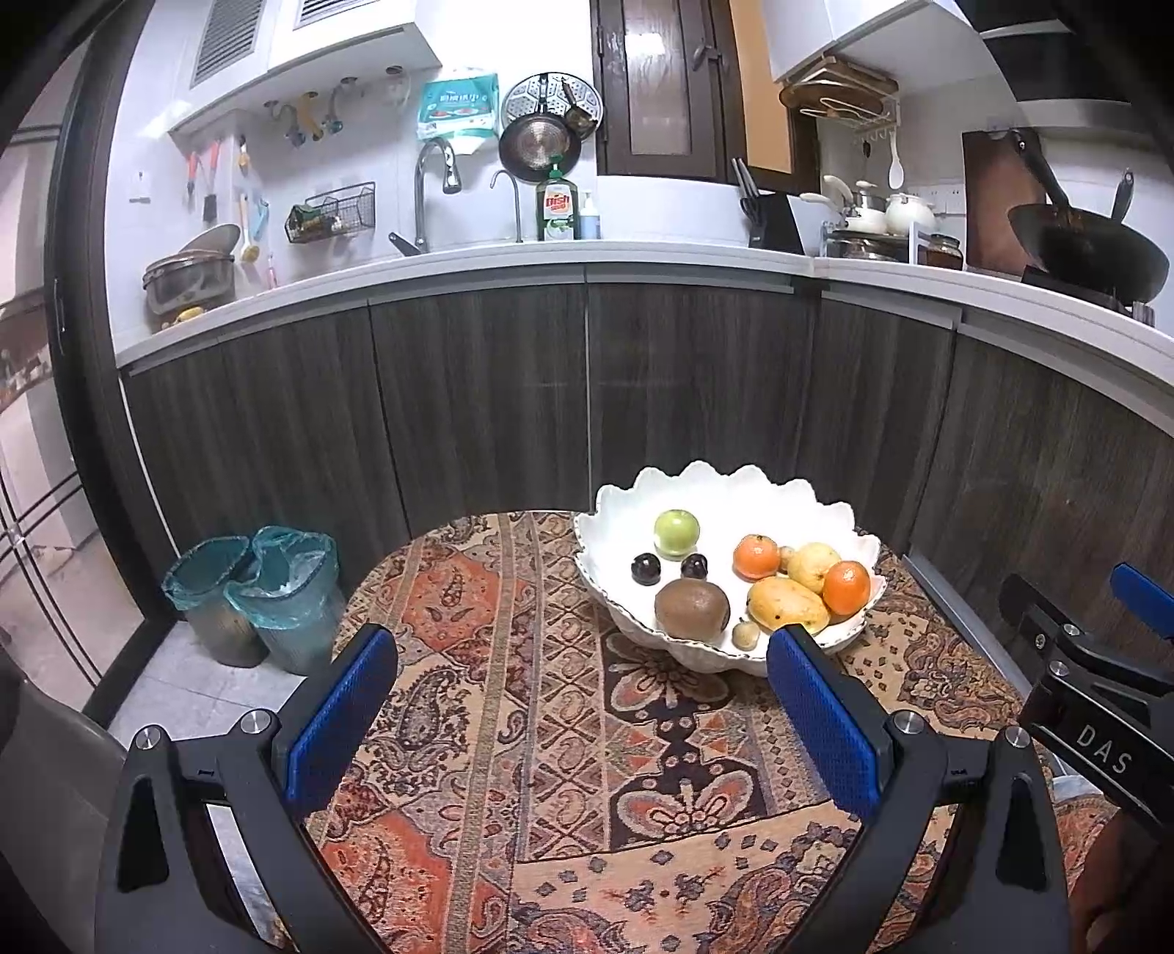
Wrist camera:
need distance the patterned cloth at x=514, y=705 to the brown kiwi at x=692, y=610
Report lengths in cm. Round it. Answer in JSON.
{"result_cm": 15}
Please compute the straight-line distance between the yellow mango at x=786, y=602 and the small pale fruit at x=745, y=634. Report lengths in cm. Round it. Answer in JSON.
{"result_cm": 4}
Quick one: is the green apple under 8.3 centimeters wide? Answer in JSON.
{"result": true}
Which would the camera see as farther away: the brown kiwi or the white scalloped bowl? Answer in JSON.
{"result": "white scalloped bowl"}
Which one's further back, the small pale fruit or the green apple? Answer in JSON.
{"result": "green apple"}
